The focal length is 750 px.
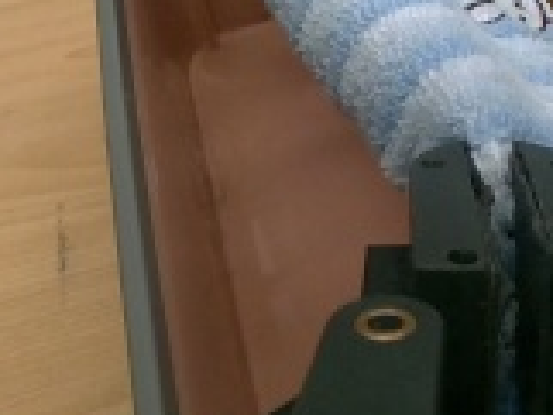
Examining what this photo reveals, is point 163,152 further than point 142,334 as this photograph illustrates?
Yes

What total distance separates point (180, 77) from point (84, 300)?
85 millimetres

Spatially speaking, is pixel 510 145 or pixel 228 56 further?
pixel 228 56

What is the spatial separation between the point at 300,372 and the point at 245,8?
0.518 feet

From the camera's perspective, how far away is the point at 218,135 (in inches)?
10.94

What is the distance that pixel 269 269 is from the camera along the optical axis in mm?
240

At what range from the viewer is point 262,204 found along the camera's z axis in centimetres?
25.6

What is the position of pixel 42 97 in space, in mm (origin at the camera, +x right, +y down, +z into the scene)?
(-90, -44, 310)

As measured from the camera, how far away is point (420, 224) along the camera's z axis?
8.6 centimetres

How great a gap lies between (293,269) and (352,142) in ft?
0.18

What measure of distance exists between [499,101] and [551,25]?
0.07 metres

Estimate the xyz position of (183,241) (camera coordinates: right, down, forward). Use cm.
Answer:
(-2.1, 0.8, 18.6)

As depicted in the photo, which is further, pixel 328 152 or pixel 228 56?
pixel 228 56

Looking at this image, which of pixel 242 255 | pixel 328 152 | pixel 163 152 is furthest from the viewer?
pixel 328 152

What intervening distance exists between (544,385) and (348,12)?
8.6cm

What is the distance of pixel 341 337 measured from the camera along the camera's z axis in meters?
0.07

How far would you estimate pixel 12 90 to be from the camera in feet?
1.04

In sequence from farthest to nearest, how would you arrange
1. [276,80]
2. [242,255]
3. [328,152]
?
1. [276,80]
2. [328,152]
3. [242,255]

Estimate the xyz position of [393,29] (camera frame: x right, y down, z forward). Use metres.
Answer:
(0.021, -0.032, 0.131)

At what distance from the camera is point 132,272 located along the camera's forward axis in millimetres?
147

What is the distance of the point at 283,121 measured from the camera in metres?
0.28

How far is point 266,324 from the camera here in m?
0.23
